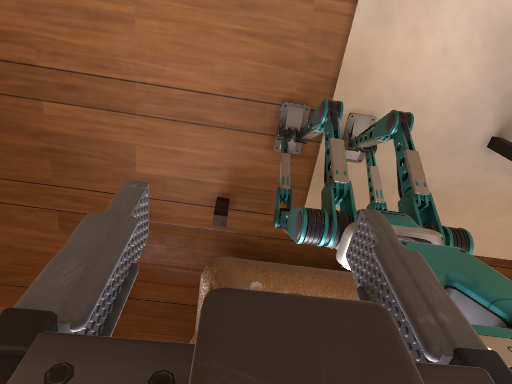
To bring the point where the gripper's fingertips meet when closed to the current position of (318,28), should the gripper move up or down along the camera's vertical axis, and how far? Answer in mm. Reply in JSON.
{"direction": "up", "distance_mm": 616}

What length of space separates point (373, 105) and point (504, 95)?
1.700 ft

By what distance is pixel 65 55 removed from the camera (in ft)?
4.227

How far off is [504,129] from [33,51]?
6.239ft

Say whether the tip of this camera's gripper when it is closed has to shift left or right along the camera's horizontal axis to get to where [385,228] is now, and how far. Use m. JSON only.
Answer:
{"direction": "right", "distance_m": 0.055}

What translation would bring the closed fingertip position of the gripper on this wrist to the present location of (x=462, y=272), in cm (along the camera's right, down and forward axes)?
(32.2, 11.2, 37.0)

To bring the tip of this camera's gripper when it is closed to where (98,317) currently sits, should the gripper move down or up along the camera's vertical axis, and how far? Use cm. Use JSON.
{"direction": "down", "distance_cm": 2.4}

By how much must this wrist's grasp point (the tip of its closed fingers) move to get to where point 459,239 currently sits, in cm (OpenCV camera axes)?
(45.2, 9.2, 59.5)

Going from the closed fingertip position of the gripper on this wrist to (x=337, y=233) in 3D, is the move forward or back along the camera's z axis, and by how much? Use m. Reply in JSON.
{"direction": "forward", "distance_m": 0.571}

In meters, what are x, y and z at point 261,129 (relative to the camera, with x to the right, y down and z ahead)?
(0.023, -0.263, 1.427)

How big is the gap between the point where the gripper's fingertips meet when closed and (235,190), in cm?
140.6

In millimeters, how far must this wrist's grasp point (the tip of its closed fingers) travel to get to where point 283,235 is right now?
1541

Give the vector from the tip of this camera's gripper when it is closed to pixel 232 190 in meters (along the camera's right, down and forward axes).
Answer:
(-0.107, -0.020, 1.403)

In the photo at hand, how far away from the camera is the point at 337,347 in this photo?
0.047m

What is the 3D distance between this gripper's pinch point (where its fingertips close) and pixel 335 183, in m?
0.668

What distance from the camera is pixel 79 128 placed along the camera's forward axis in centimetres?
142.1

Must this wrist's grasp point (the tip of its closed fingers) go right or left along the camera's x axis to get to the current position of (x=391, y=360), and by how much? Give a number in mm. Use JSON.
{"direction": "right", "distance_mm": 20}

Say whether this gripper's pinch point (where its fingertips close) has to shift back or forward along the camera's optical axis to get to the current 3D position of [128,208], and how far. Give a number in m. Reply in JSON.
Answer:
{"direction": "back", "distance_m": 0.031}

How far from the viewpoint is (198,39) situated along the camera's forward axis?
126.5 cm

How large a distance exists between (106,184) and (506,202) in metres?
1.849
